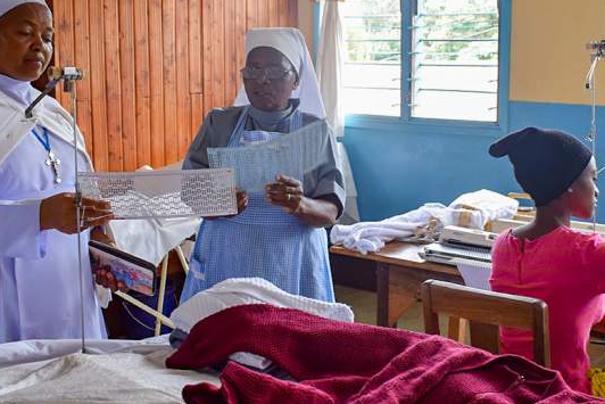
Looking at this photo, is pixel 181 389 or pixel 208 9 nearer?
pixel 181 389

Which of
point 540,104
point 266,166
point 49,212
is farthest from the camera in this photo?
point 540,104

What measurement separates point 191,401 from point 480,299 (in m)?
0.87

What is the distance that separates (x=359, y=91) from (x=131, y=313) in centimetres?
230

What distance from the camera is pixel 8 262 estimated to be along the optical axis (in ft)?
8.18

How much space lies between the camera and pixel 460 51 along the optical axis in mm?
5511

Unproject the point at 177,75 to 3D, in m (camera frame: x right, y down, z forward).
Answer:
(-0.75, -0.76, 5.63)

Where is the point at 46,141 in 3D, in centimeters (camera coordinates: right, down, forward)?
(-71, -17, 259)

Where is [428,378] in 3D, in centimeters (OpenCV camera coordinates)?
(20, 28, 147)

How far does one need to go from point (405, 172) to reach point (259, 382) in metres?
4.38

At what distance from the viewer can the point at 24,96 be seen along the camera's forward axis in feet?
8.60

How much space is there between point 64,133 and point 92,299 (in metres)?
0.48

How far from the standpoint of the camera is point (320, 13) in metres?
6.16

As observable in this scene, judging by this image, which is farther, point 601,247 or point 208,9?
point 208,9

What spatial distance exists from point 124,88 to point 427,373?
419 cm

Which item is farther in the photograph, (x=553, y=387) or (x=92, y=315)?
(x=92, y=315)

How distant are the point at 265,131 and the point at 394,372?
4.87ft

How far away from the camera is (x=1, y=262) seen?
2489 mm

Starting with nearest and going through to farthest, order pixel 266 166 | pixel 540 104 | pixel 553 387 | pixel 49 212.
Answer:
pixel 553 387
pixel 49 212
pixel 266 166
pixel 540 104

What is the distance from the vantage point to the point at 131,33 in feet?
17.6

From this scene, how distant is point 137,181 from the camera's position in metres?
1.99

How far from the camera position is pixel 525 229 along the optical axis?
2.48 m

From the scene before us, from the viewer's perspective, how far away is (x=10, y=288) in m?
2.50
